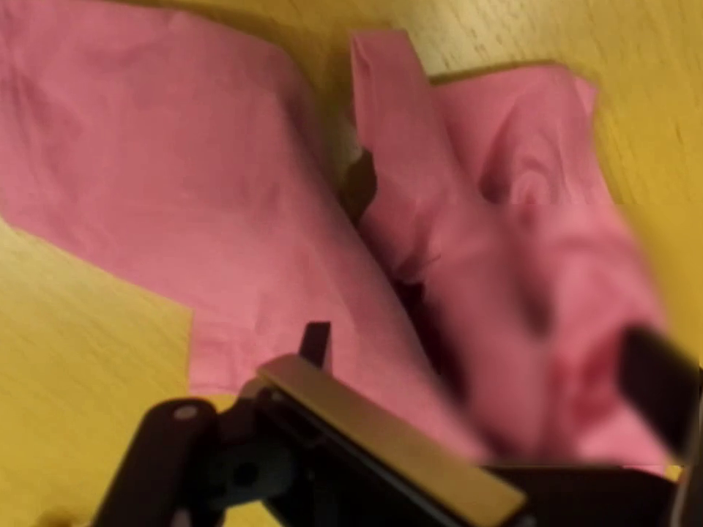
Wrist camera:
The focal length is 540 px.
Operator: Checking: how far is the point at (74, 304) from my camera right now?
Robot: About 0.239 m from the camera.
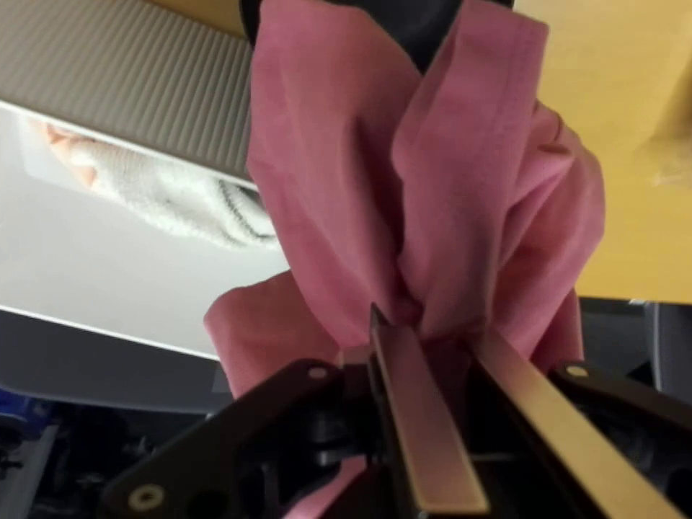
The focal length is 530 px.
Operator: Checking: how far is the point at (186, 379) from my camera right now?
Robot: About 0.795 m from the camera.
